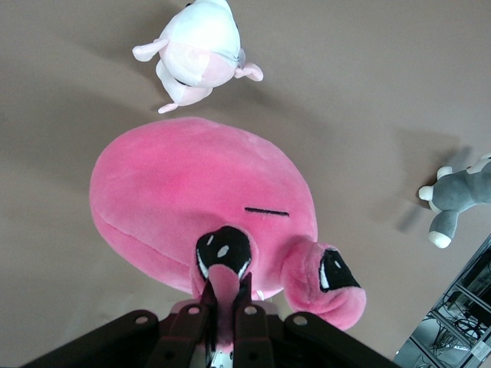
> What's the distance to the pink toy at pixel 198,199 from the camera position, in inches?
About 7.5 in.
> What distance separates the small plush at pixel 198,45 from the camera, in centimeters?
Estimated at 35.0 cm.
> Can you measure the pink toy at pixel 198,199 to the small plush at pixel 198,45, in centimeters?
23.9 cm or so.
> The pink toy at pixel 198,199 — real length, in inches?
Around 7.1 in long.
